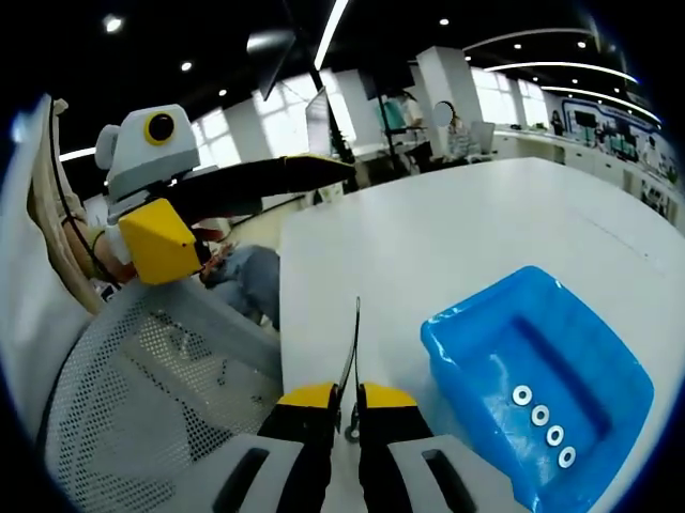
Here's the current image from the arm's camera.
Where along the depth axis is the container at <471, 354>, counting from the camera?
A) 15.1cm
B) 22.0cm
Answer: A
Which of point <442, 208> or point <336, 130> is the shorter distance from the camera?
A) point <336, 130>
B) point <442, 208>
Answer: B
Which one is more in the foreground, point <360, 291> or point <502, 414>?
A) point <502, 414>
B) point <360, 291>
Answer: A
Estimate how far from the lens point <356, 143> is.
A) 85.9cm
B) 366.4cm
C) 41.6cm
D) 177.4cm
Answer: B
distance from camera to point <250, 261>?
A) 32.9cm
B) 50.4cm
C) 77.3cm
Answer: C
